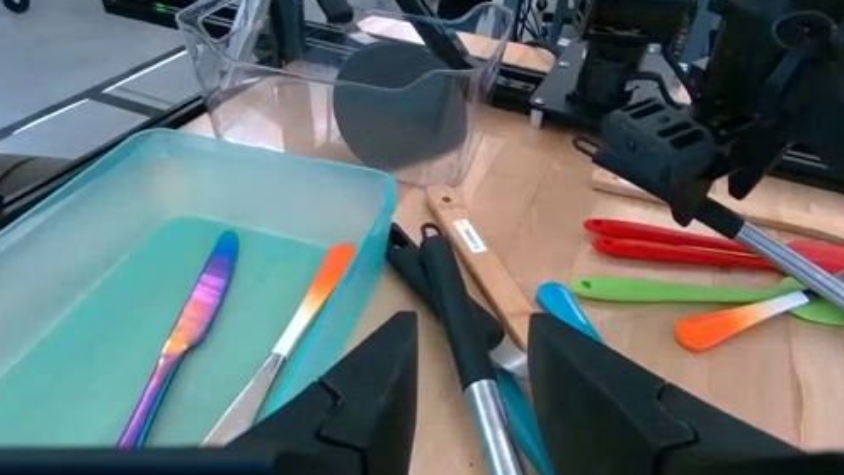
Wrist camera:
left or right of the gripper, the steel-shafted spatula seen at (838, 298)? right
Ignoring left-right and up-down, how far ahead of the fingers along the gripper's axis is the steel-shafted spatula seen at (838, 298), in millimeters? 228 mm
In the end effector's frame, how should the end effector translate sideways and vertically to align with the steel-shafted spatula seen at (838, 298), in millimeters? right: 259 mm; down: 106 mm
